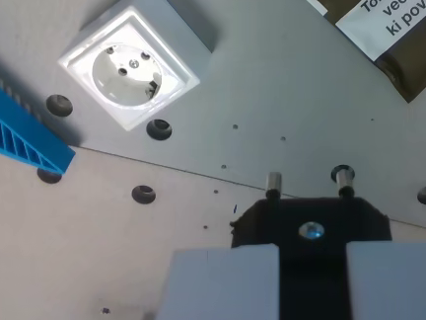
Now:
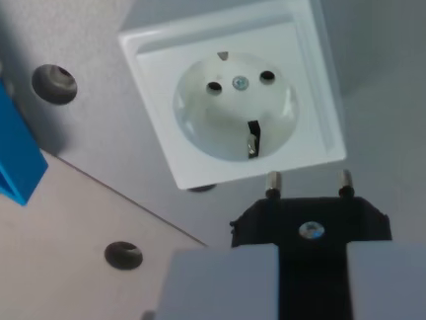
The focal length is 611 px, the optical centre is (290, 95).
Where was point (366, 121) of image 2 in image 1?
[233, 61]
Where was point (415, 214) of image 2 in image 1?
[294, 107]
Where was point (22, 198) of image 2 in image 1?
[62, 171]
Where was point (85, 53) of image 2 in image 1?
[66, 82]
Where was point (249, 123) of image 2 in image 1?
[150, 83]
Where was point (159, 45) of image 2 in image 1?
[76, 58]
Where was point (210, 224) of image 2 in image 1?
[181, 157]
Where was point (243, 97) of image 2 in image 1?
[139, 71]
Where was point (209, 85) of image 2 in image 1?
[119, 70]
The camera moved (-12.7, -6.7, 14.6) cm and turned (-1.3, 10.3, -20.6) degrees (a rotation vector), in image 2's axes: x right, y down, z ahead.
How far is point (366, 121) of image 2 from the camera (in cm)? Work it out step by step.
Same point in image 1: (233, 61)
Lens distortion: small
With the camera's turn undone = (233, 61) rotated by (1.3, -10.3, 20.6) degrees = (140, 8)
Parallax in x = 140 - 366 = -226 px
Pixels from centre = 140 - 290 = -150 px
Depth = (focal length * move right - pixels from centre * move ahead) / parallax = (611 * (-12.7) - (-150) * 14.6) / (-226) = (-7759.7 - (-2190)) / (-226) = -5569.7 / (-226) = 24.6 cm
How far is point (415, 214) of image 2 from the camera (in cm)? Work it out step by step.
Same point in image 1: (294, 107)
Lens distortion: small
With the camera's turn undone = (294, 107) rotated by (1.3, -10.3, 20.6) degrees = (183, 74)
Parallax in x = 183 - 415 = -232 px
Pixels from centre = 183 - 290 = -107 px
Depth = (focal length * move right - pixels from centre * move ahead) / parallax = (611 * (-12.7) - (-107) * 14.6) / (-232) = (-7759.7 - (-1562.2)) / (-232) = -6197.5 / (-232) = 26.7 cm
